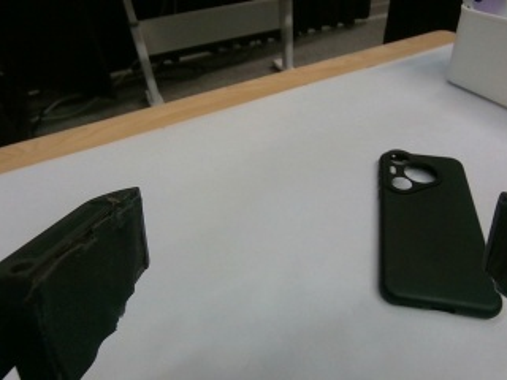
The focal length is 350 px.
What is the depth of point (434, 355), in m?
0.206
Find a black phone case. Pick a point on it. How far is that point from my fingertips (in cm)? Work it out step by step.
Where the fingertips would meet: at (313, 213), depth ≈ 11.4 cm
Black phone case: at (433, 277), depth ≈ 23.4 cm
Ahead = object depth − fingertip depth = 23.4 − 11.4 = 12.0 cm
Right of the fingertips ≈ 9.2 cm
Down from the fingertips ≈ 5.2 cm
Distance = √(ahead² + right² + down²) = √(12.0² + 9.2² + 5.2²) = 16.0 cm
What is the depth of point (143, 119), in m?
0.448
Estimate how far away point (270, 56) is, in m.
2.183
